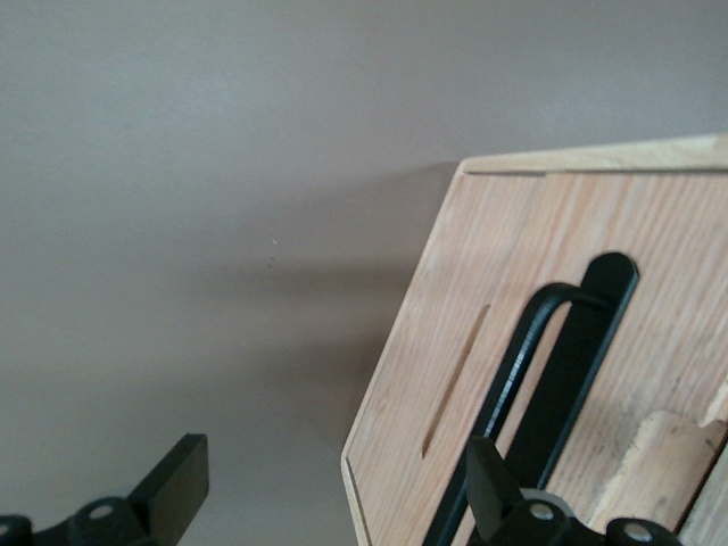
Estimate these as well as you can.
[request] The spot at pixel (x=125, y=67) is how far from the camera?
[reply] 0.348 m
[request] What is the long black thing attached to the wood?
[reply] It is a black handle with a flat backing plate.
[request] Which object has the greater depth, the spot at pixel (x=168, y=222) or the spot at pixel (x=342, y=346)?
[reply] The spot at pixel (x=342, y=346)
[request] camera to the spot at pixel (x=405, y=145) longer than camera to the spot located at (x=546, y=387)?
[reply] Yes
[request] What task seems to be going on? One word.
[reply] Opening
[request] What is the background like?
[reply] A plain grey surface
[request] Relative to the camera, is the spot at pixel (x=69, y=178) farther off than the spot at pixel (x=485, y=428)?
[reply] Yes
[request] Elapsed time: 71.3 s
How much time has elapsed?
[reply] 71.3 seconds
